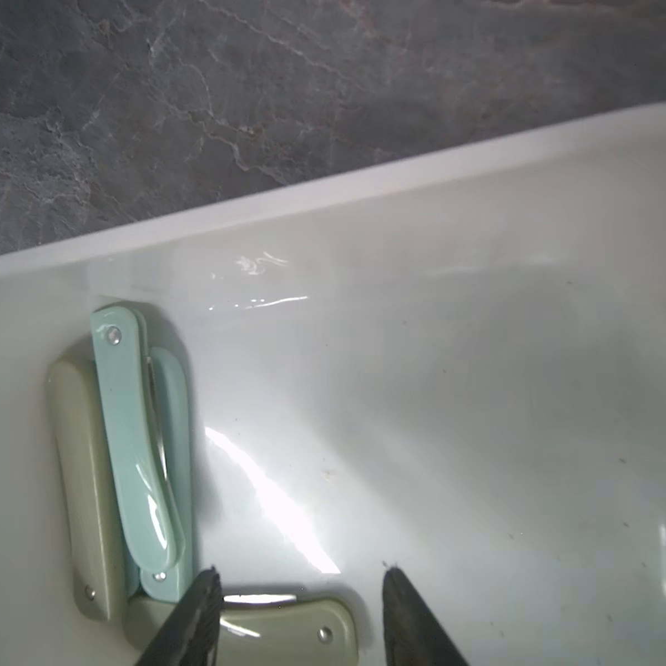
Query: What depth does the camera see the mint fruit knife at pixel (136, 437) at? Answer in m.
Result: The mint fruit knife at pixel (136, 437) sits about 0.142m away.
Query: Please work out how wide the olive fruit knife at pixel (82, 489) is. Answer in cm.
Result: Maybe 2.1cm.
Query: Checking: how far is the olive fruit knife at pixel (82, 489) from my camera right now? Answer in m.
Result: Roughly 0.148m from the viewpoint.
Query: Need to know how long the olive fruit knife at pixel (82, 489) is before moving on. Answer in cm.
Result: I make the olive fruit knife at pixel (82, 489) about 10.0cm.
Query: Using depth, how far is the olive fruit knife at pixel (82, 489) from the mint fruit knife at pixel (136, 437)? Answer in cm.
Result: 3.2cm
